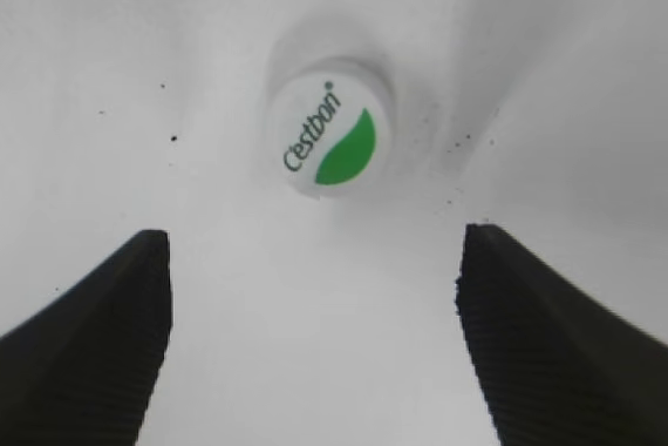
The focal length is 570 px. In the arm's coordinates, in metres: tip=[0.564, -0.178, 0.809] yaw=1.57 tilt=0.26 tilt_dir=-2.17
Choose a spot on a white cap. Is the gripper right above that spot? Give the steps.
White cap: at (331, 130)
Spot straight below the gripper: (338, 218)
Error right in the picture: about 0.000 m
Error up in the picture: about 0.026 m
Picture right, in the arm's axes = (cos(yaw), sin(yaw)) = (cos(1.57), sin(1.57)) = (0.001, 1.000)
Picture up, in the arm's axes = (-sin(yaw), cos(yaw)) = (-1.000, 0.001)
Move = error right * picture right + error up * picture up = 0.000 * (0.001, 1.000) + 0.026 * (-1.000, 0.001) = (-0.026, 0.000) m
Target = tip + move = (0.564, -0.178) + (-0.026, 0.000) = (0.538, -0.178) m
Length of the move = sqrt((-0.026)^2 + 0.000^2) = 0.026 m
Lined up (within 0.02 m)? 0.026 >= 0.02, so no
